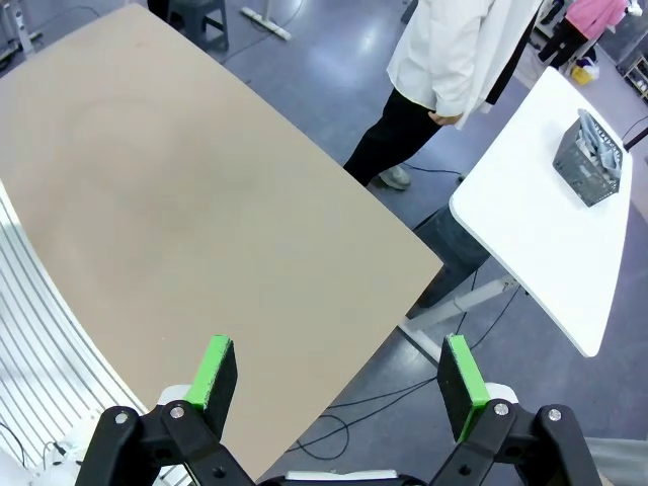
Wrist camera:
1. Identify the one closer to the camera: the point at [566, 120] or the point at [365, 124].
It's the point at [566, 120].
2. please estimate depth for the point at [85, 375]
24.2 in, roughly.
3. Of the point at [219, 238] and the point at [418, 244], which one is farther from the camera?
The point at [418, 244], it's more distant.
